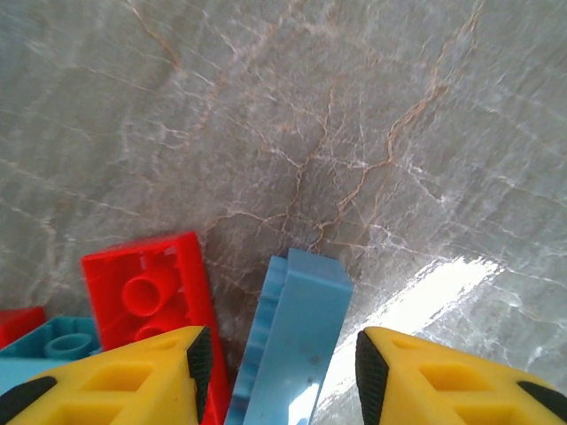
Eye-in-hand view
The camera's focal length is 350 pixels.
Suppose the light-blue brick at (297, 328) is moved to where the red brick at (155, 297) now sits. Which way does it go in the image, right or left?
Left
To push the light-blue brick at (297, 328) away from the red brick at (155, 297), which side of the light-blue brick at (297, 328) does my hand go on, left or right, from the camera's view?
Left
